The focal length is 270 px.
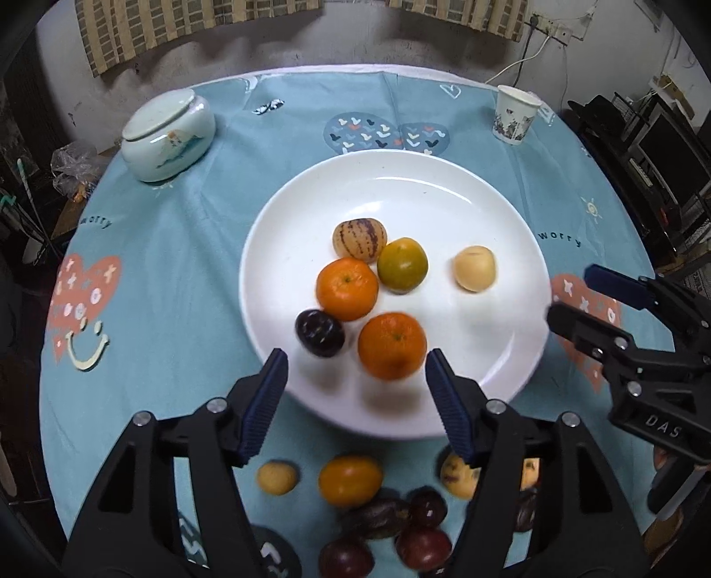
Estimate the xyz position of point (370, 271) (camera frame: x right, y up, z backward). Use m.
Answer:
(0.010, 0.007, -0.192)

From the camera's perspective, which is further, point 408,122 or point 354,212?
point 408,122

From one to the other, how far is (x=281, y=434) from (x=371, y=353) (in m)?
0.091

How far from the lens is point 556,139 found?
1.173ft

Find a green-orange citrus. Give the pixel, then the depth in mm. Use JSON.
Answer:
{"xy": [402, 265], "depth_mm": 191}

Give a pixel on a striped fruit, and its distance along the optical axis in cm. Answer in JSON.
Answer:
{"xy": [360, 238], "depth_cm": 19.5}

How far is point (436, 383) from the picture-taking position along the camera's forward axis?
100 millimetres

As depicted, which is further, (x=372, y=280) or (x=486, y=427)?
(x=372, y=280)

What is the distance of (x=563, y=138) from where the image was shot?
36.2 cm

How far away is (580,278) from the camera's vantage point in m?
0.237

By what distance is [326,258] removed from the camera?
227mm

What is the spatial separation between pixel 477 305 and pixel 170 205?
0.331 meters

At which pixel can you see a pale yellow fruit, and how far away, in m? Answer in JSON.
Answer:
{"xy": [474, 268], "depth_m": 0.202}

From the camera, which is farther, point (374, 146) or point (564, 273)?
point (374, 146)

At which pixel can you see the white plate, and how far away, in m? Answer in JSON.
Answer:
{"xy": [445, 187], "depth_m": 0.254}

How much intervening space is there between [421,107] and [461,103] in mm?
88

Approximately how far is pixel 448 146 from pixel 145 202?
0.394 metres

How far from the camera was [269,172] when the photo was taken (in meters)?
0.274

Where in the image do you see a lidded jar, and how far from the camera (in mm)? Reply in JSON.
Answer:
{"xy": [167, 136], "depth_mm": 221}

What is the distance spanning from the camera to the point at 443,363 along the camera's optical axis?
0.333 ft

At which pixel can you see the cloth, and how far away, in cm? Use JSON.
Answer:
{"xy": [178, 249], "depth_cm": 22.5}

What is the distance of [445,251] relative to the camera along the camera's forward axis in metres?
0.237

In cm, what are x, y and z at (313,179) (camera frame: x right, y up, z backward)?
(-3.9, 9.4, -23.9)
